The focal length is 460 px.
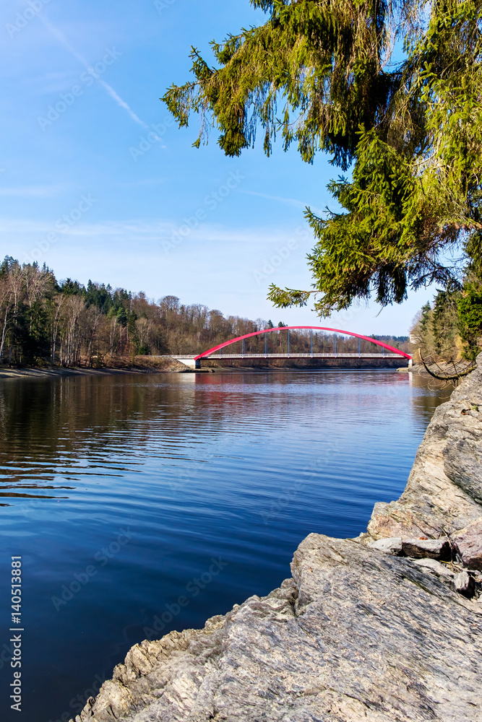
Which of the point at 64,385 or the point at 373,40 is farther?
the point at 64,385

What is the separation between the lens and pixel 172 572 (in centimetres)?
530

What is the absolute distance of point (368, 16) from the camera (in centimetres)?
525

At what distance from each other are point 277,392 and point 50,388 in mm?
18010

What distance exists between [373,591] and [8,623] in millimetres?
3350

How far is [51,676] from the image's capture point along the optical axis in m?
3.53

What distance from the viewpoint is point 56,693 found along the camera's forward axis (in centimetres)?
338

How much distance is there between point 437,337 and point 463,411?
3354cm

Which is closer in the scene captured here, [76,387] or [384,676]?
[384,676]

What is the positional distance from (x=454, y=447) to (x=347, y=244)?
2689 millimetres

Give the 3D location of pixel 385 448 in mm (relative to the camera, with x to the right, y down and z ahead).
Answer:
(4244, 2557, 13430)

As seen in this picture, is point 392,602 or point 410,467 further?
point 410,467

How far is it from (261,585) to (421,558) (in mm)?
1945

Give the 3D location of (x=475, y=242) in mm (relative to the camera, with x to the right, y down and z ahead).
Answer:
(2931, -1479, 5727)

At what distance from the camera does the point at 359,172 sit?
17.6 feet

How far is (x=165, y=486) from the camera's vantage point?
9.09 metres

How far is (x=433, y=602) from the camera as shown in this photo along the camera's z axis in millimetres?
2844

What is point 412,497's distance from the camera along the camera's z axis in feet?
16.3

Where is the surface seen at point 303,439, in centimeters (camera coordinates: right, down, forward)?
(204, 258, 1504)

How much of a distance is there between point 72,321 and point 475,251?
63.0 metres

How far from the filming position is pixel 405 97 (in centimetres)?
539

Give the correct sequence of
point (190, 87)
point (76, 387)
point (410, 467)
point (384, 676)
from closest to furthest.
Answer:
point (384, 676) → point (190, 87) → point (410, 467) → point (76, 387)

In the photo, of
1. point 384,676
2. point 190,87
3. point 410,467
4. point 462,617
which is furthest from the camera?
point 410,467
